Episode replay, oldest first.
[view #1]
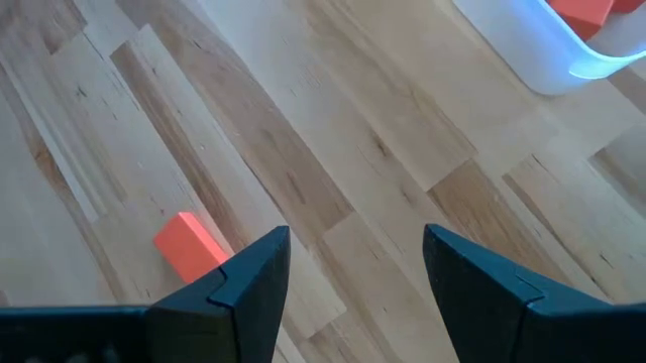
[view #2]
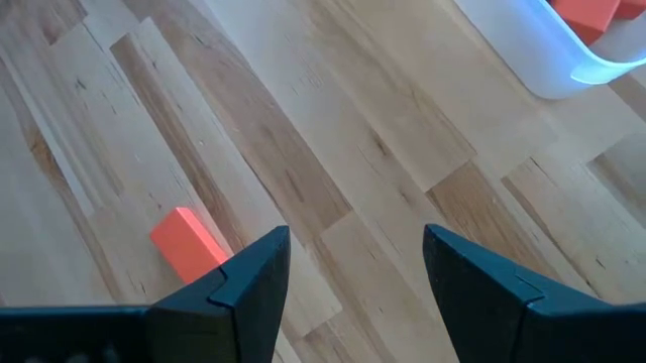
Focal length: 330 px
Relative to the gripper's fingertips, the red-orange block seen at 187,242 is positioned 11 centimetres left, 6 centimetres down and 10 centimetres forward.
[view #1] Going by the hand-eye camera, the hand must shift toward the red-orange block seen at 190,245 down.
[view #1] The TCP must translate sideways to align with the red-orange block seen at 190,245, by 11 centimetres left.
